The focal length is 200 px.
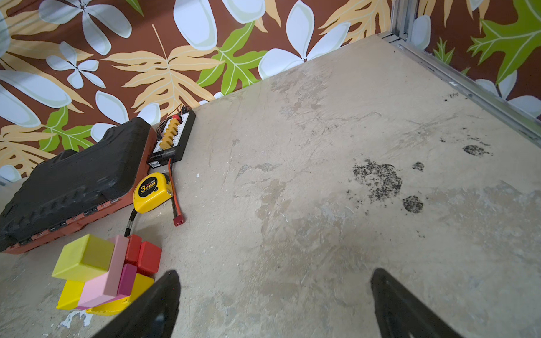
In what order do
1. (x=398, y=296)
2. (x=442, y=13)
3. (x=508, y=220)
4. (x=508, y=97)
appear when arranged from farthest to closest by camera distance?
(x=442, y=13) → (x=508, y=97) → (x=508, y=220) → (x=398, y=296)

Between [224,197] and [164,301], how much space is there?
214mm

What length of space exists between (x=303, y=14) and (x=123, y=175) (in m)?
0.46

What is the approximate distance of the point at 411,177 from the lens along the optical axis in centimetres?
22.5

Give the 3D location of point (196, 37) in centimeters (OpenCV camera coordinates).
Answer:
(-15.9, -26.8, 43.3)

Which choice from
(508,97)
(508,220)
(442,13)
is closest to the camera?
(508,220)

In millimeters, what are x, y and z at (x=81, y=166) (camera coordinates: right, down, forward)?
(-346, -4, 372)

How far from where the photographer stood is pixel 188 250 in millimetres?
264

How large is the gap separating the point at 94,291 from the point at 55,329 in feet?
0.47

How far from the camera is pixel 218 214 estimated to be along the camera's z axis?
0.924 feet

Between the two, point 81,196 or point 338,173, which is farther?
point 81,196

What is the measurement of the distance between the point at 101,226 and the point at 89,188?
7.0 cm

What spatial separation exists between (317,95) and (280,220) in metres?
0.24

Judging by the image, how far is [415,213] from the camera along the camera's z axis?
0.661 ft

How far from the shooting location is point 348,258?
198mm

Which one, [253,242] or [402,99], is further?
[402,99]

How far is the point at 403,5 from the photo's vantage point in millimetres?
412

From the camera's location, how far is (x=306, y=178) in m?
0.27

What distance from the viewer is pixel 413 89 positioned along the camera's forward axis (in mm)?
303

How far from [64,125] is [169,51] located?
36.2 cm

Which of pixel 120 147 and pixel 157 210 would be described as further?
pixel 120 147

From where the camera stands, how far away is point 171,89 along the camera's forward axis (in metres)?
0.51

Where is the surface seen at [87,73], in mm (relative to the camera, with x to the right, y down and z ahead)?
(-416, -204, 459)
